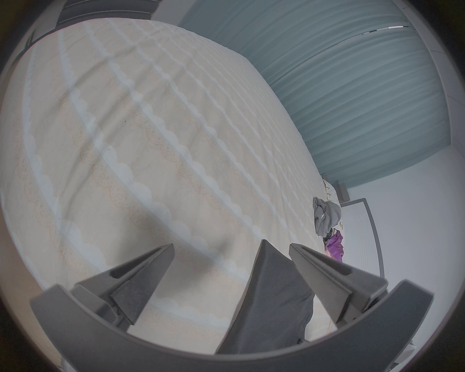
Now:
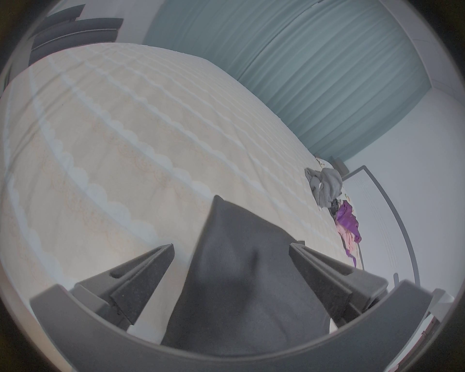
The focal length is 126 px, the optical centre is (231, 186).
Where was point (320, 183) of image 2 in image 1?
[322, 214]
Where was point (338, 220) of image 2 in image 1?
[327, 247]
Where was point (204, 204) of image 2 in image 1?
[258, 242]
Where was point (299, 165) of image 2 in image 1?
[310, 194]
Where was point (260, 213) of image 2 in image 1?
[282, 245]
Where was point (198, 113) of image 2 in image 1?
[253, 150]
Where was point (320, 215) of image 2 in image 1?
[315, 242]
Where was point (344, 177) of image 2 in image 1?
[344, 204]
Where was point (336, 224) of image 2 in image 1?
[325, 250]
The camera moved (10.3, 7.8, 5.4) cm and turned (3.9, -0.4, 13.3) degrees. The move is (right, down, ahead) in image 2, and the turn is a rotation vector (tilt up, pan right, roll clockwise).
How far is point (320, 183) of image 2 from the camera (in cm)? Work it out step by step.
Match in image 1: (322, 214)
Lens distortion: too large to triangulate
Estimated depth ≈ 45.8 cm
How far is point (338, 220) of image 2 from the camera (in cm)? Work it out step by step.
Match in image 1: (327, 247)
Lens distortion: too large to triangulate
Estimated depth ≈ 48.1 cm
